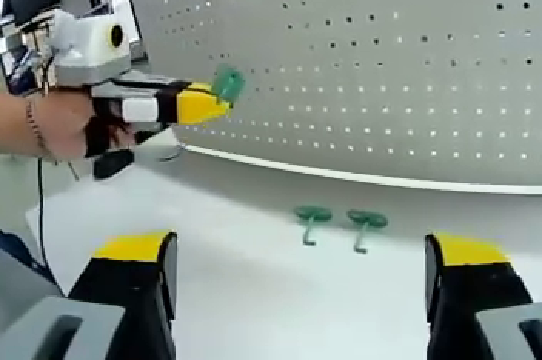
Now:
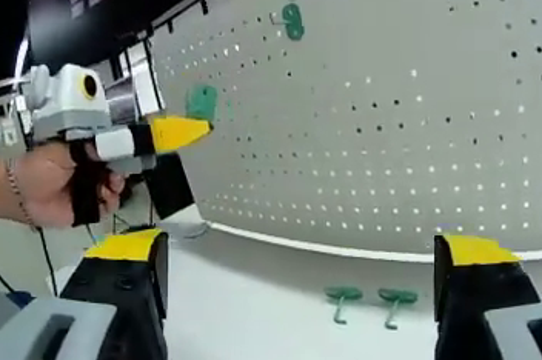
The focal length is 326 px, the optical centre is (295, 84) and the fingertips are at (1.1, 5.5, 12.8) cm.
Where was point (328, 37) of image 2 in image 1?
out of view
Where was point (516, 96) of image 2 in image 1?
[497, 21]
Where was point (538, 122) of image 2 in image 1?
[518, 50]
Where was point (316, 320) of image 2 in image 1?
[286, 243]
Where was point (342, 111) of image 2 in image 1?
[316, 25]
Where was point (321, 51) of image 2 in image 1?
out of view
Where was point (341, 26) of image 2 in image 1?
out of view
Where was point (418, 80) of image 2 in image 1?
out of view
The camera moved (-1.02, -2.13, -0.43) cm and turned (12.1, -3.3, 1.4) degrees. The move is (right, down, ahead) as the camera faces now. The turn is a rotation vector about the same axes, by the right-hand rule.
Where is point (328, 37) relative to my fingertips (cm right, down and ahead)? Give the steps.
Match in image 1: out of view, so can't triangulate
Depth ≈ 36.3 cm
Right of the camera = (x - centre x) · depth / focal length = (328 - 295) · 36.3 / 326 = 3.7 cm
Down from the camera = (y - centre y) · depth / focal length = (37 - 84) · 36.3 / 326 = -5.2 cm
Offset = (right, down, depth) - fingertips = (3.7, -5.2, 36.3) - (1.1, 5.5, 12.8) = (2.6, -10.7, 23.5) cm
Between the fingers? no
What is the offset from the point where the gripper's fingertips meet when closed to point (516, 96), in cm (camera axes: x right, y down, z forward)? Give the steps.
Match in image 1: (497, 21)
Lens distortion: too large to triangulate
Depth ≈ 25.5 cm
Right of the camera ≈ 20.8 cm
Down from the camera ≈ 1.1 cm
Offset = (right, down, depth) - fingertips = (20.8, 1.1, 25.5) - (1.1, 5.5, 12.8) = (19.7, -4.4, 12.7) cm
Between the fingers? no
